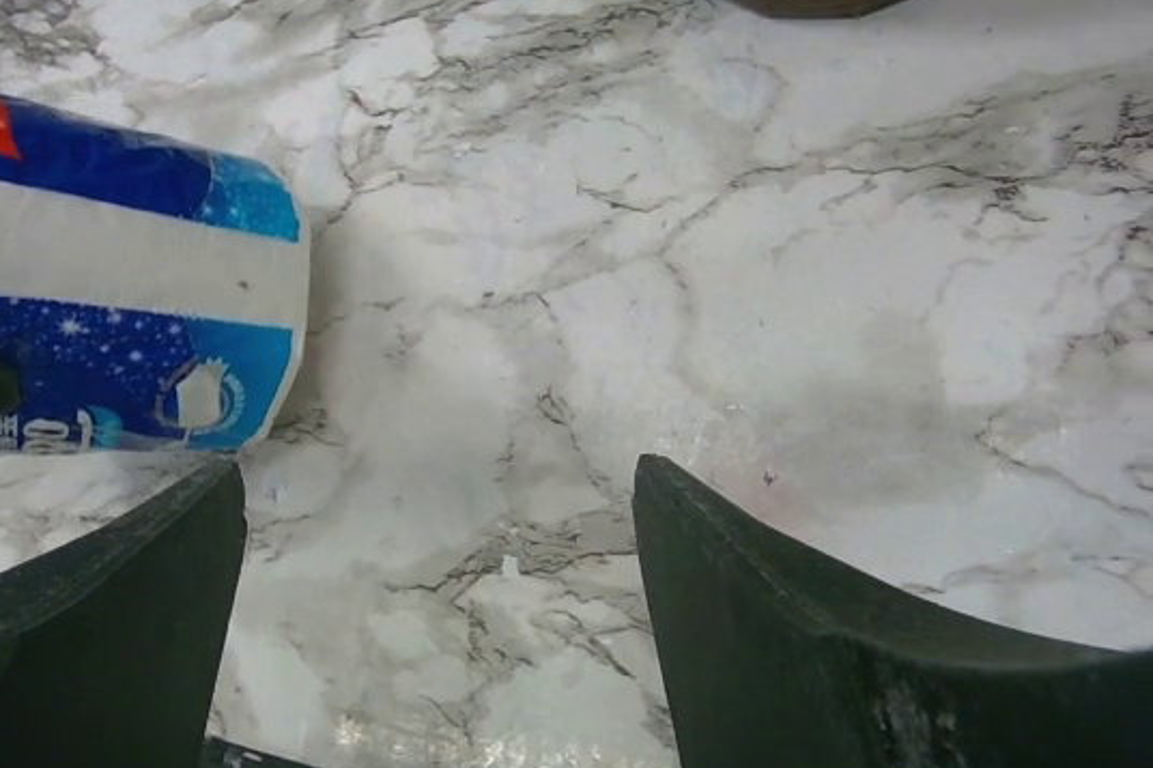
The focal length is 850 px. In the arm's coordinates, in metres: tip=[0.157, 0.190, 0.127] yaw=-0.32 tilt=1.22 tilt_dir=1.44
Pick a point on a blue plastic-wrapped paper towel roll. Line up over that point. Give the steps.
Blue plastic-wrapped paper towel roll: at (123, 263)
Where the gripper would land: (632, 539)
Error right in the image ≈ -0.103 m
Error up in the image ≈ 0.069 m
Image right, in the arm's axes = (cos(yaw), sin(yaw)) = (cos(-0.32), sin(-0.32)) = (0.949, -0.315)
Image up, in the arm's axes = (-sin(yaw), cos(yaw)) = (0.315, 0.949)
Move = error right × image right + error up × image up = -0.103 × (0.949, -0.315) + 0.069 × (0.315, 0.949) = (-0.076, 0.098) m
Target = tip + move = (0.157, 0.190) + (-0.076, 0.098) = (0.081, 0.288) m
Length of the move = √((-0.076)² + 0.098²) = 0.124 m
Lined up to begin with (within 0.02 m)? 0.124 ≥ 0.02, so no
